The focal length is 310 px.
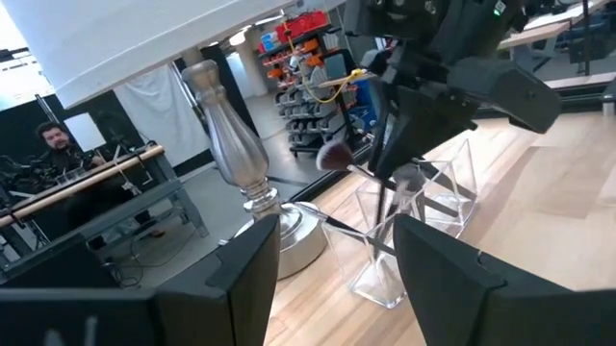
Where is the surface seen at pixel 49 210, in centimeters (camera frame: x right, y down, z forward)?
(-184.8, 24.2, 218.1)

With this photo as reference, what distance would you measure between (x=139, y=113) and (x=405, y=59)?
172.94 inches

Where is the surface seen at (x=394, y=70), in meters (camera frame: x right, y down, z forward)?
(0.064, -0.081, 0.239)

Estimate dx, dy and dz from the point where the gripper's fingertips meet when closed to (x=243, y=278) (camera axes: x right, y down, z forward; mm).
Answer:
(-24, 3, -43)

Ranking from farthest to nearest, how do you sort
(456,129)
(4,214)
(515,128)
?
(4,214), (515,128), (456,129)

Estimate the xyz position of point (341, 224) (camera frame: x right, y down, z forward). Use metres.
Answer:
(0.027, 0.042, 0.273)

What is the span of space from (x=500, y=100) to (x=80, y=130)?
2.649 metres

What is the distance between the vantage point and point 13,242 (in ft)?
6.814

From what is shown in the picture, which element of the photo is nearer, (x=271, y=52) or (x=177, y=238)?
(x=177, y=238)

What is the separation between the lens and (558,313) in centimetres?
4.4

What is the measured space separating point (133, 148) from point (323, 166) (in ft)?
8.236

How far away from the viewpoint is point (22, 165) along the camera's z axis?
2621mm

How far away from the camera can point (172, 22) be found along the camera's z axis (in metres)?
0.212

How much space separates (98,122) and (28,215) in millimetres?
766

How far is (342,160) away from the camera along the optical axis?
0.965 ft

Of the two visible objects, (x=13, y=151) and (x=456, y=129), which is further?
(x=13, y=151)

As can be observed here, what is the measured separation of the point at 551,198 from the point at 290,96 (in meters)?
3.108

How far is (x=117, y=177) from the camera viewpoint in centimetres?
223.9

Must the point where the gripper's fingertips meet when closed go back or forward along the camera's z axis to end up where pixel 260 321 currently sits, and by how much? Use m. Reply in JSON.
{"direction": "back", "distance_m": 0.029}

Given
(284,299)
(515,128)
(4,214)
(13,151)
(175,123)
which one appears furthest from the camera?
(175,123)

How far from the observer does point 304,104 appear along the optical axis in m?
3.117

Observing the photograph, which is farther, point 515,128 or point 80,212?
point 80,212

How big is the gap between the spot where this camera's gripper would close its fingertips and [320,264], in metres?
0.260

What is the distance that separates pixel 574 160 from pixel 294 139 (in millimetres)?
3374

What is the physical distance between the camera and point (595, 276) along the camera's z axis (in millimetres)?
226

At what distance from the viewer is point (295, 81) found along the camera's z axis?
303.9cm

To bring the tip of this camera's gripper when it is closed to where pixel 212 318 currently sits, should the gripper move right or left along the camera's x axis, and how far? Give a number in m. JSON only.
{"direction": "left", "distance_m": 0.026}
